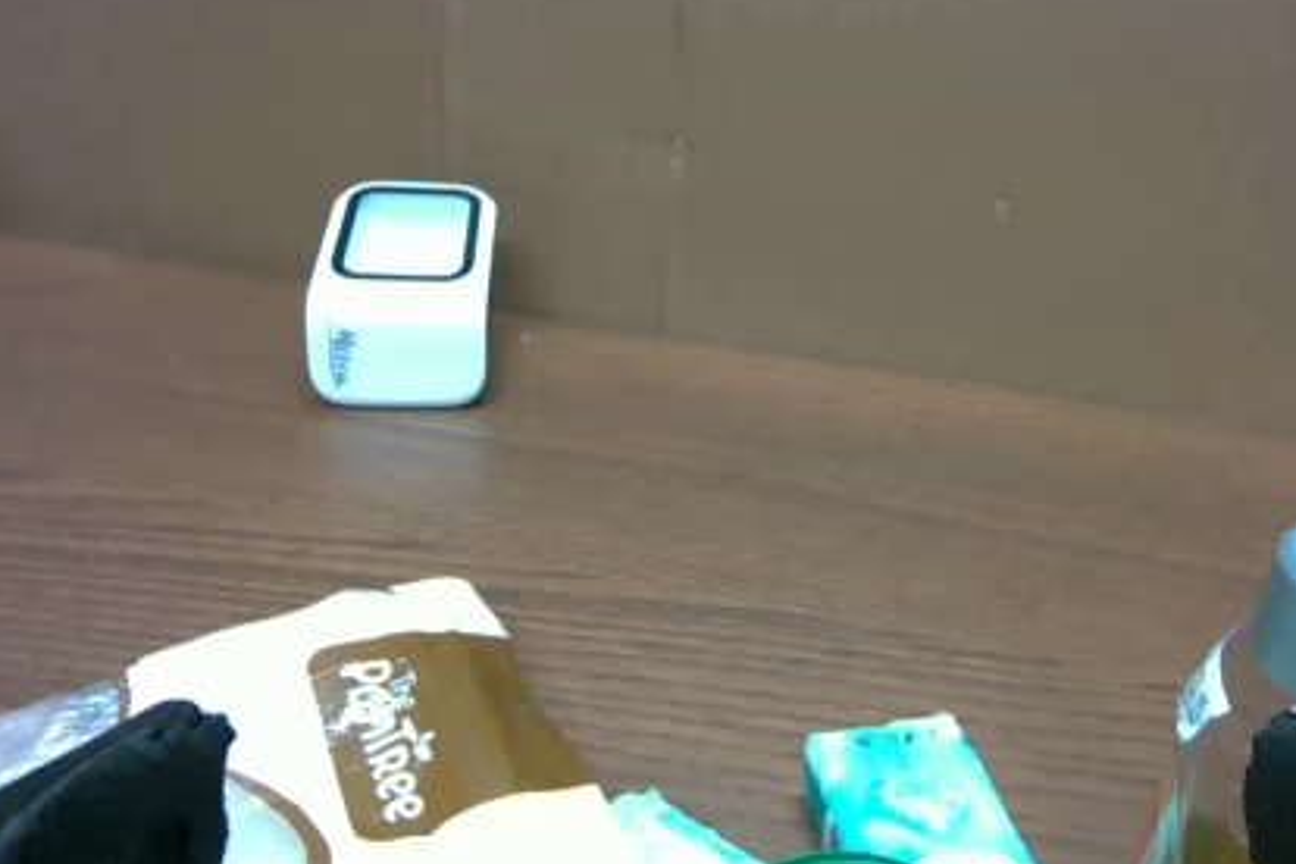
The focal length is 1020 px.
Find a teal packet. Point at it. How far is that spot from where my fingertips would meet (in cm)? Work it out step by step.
Where the fingertips would meet: pixel (758, 759), depth: about 9.5 cm
Teal packet: pixel (900, 784), depth: about 29.5 cm
Ahead = object depth - fingertip depth = 29.5 - 9.5 = 20.0 cm
Right of the fingertips: about 4.1 cm
Down from the fingertips: about 8.1 cm
Distance = sqrt(ahead^2 + right^2 + down^2) = sqrt(20.0^2 + 4.1^2 + 8.1^2) = 22.0 cm
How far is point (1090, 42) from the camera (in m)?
0.535
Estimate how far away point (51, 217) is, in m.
0.715
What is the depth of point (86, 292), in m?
0.639
